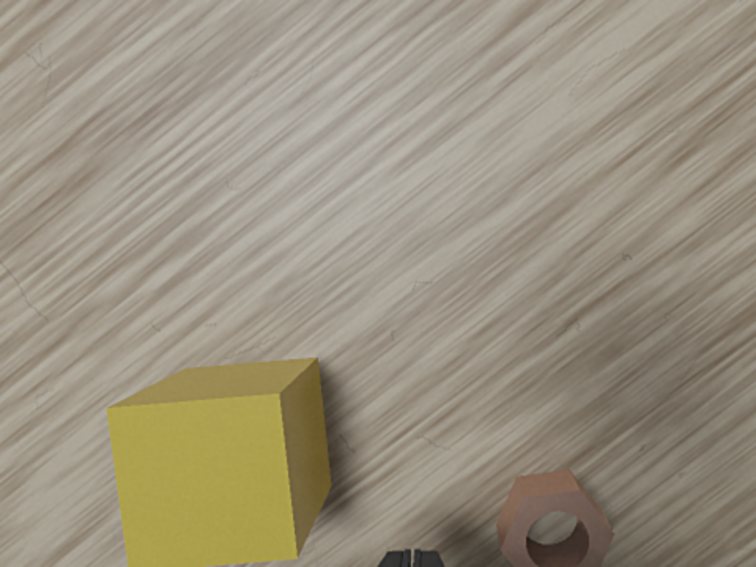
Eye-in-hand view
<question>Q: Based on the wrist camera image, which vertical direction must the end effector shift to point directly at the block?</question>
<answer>up</answer>
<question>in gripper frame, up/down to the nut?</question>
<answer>up: 3 mm</answer>
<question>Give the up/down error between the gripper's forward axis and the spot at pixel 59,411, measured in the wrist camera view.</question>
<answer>up: 21 mm</answer>
